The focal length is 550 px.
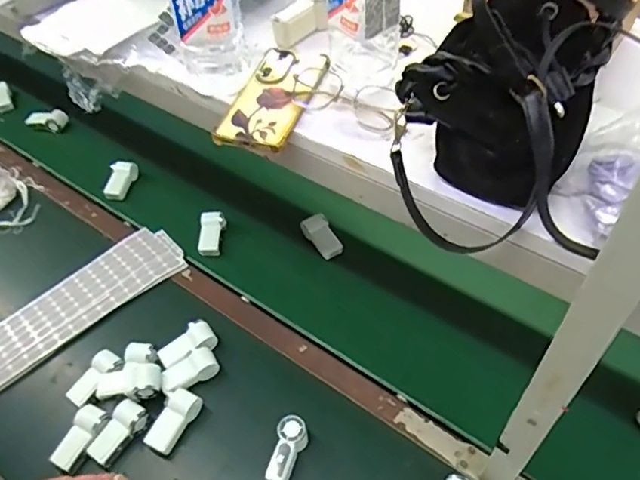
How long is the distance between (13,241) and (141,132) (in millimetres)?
382

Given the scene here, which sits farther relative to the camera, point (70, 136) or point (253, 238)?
point (70, 136)

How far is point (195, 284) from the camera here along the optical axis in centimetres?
106.7

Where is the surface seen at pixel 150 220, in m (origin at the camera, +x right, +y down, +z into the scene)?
(-0.377, -0.045, 1.216)

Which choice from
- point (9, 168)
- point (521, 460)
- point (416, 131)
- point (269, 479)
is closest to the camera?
point (416, 131)

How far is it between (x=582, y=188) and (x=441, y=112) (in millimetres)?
149

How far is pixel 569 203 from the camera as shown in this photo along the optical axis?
0.485 meters

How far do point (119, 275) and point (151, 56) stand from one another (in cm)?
50.1

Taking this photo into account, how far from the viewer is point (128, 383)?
34.69 inches

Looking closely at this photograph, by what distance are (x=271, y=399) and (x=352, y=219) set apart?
406 millimetres

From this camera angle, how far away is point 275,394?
861 mm

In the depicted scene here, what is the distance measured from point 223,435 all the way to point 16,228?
719 mm

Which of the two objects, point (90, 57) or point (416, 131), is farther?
point (90, 57)

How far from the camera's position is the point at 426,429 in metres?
0.843

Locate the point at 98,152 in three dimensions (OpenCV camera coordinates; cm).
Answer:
(-53.8, -21.2, 132.6)

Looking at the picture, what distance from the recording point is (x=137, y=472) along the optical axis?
83.3cm

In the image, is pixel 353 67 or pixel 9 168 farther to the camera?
pixel 9 168

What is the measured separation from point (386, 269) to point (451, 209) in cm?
59.1

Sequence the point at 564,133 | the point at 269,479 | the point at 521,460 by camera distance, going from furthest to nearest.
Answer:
1. the point at 269,479
2. the point at 521,460
3. the point at 564,133

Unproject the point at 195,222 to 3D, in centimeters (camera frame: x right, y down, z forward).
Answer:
(-26.5, -3.8, 115.8)

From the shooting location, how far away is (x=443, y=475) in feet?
2.504

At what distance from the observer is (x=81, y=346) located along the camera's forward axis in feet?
3.238

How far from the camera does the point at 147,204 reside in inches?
48.85
